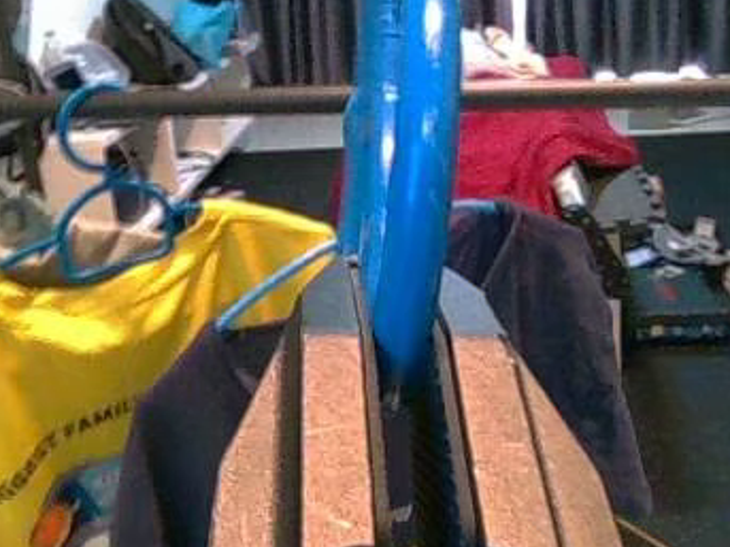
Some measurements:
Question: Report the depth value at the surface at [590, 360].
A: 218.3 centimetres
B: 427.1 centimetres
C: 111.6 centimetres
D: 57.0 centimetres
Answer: D

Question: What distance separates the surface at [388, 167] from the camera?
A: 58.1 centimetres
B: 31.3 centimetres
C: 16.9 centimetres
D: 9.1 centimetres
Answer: D

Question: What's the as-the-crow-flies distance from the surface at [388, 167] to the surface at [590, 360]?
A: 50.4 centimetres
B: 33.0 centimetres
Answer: A

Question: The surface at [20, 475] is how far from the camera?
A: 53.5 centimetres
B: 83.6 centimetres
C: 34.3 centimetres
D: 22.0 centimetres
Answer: A

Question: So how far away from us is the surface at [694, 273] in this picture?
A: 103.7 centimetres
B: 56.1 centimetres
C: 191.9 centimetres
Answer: C

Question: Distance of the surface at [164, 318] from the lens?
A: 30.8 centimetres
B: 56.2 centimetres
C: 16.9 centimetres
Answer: B

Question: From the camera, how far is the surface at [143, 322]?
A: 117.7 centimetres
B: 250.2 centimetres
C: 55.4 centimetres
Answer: C

